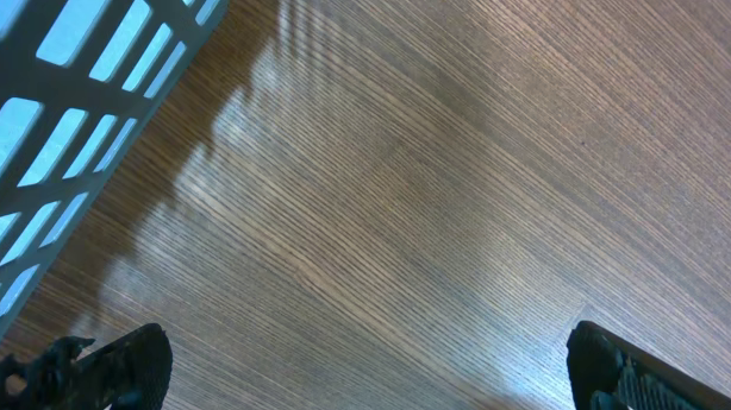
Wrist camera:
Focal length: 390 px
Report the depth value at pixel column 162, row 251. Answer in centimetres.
approximately 21.3 centimetres
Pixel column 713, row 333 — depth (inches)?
approximately 10.4 inches
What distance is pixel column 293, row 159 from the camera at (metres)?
approximately 0.218 metres
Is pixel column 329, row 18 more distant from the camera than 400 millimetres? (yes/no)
no
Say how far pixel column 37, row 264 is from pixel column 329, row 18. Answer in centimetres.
approximately 18.4 centimetres
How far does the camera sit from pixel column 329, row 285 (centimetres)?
approximately 22.6 centimetres
